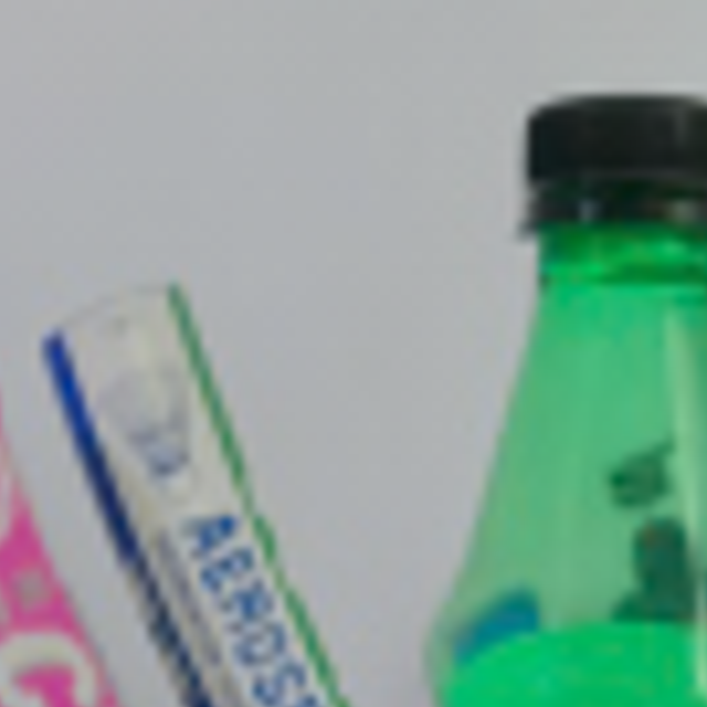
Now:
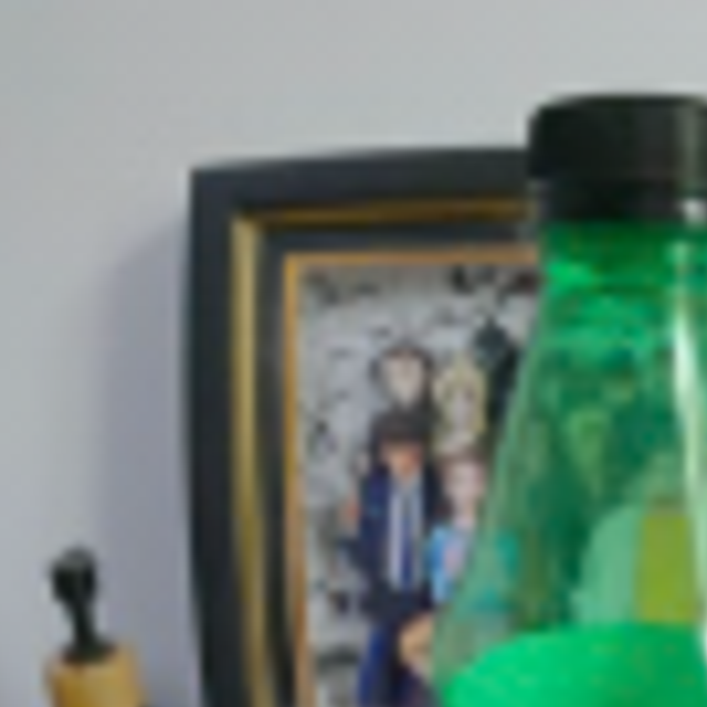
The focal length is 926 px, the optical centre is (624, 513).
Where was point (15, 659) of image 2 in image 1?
hidden
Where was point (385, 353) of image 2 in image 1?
out of view
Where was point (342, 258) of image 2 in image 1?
out of view
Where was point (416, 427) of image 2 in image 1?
out of view
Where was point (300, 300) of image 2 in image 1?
out of view
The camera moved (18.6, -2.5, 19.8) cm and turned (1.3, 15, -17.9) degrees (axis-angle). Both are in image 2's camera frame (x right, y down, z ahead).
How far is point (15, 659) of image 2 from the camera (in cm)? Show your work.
Same point in image 1: hidden, so can't triangulate
Depth: about 42.1 cm
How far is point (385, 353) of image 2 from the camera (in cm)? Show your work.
Same point in image 1: out of view, so can't triangulate
Depth: about 37.5 cm
